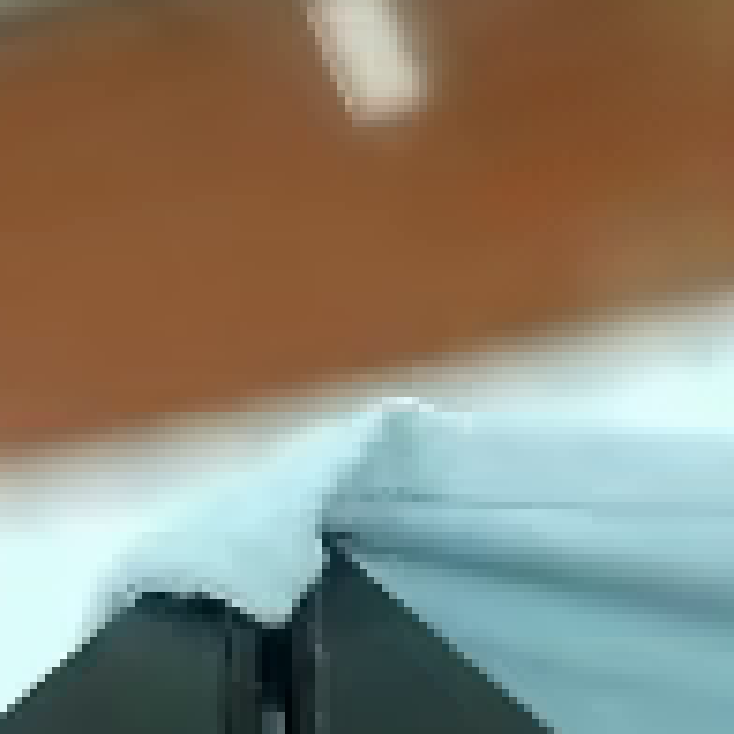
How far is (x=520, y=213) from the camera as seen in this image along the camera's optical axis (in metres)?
1.058

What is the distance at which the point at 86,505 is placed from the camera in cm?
92.7

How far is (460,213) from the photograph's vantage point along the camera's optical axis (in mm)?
1066

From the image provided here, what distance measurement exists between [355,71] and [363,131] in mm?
72

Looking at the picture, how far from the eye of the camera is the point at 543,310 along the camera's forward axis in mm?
993

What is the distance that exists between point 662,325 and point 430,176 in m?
0.198

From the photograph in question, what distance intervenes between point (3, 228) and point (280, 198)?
17.6 centimetres

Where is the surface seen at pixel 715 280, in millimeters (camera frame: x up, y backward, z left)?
(47, -992, -190)

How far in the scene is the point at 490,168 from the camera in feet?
3.589

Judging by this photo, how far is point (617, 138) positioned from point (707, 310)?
16.9cm

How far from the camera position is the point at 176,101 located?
3.928ft

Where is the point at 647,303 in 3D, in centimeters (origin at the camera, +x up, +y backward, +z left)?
(3.5, -98.6, -15.3)

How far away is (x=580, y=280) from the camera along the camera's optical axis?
1.007 meters

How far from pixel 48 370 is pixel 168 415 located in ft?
0.283

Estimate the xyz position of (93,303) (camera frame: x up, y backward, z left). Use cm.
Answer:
(3.7, -104.8, 16.0)

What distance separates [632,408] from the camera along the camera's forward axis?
36.56 inches

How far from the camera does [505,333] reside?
98.4cm
